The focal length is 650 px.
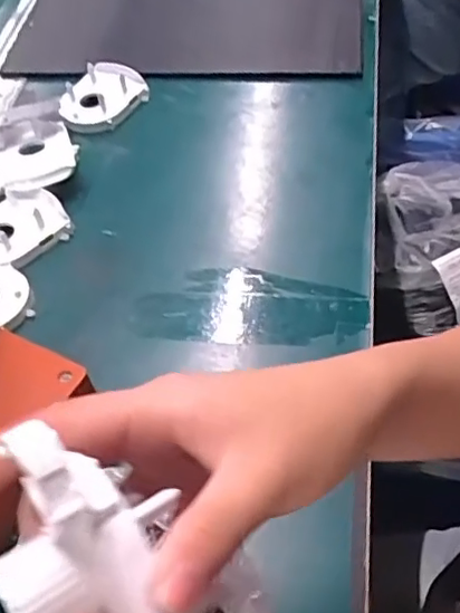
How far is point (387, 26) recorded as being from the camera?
1.00 m

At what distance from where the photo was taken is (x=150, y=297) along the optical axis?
49.8 centimetres

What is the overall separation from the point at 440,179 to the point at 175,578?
0.56m

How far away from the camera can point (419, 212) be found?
0.61 metres

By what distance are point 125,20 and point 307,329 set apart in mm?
520

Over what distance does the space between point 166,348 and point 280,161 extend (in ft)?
0.68

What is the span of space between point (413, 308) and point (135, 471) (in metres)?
0.43

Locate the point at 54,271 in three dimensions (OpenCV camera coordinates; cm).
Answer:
(-13.4, -2.5, 51.5)

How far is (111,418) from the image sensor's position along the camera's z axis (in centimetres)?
21.2

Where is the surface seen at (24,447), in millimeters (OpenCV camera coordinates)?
(-54, 37, 172)

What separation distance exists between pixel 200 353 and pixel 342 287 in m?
0.12

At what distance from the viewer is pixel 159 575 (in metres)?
0.17

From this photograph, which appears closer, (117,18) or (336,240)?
(336,240)

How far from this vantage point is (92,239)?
21.22 inches

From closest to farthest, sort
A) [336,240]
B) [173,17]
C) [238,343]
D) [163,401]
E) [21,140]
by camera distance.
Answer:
[163,401] < [238,343] < [336,240] < [21,140] < [173,17]

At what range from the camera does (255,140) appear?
1.968 ft

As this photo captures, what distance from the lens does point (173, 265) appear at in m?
0.52

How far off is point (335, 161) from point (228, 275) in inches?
6.03

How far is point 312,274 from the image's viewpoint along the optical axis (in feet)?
1.62

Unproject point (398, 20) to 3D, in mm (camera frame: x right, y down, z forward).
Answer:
(252, -424, 1006)

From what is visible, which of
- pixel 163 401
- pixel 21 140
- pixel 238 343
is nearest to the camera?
pixel 163 401

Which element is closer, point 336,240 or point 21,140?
point 336,240

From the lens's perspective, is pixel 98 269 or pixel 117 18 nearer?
pixel 98 269
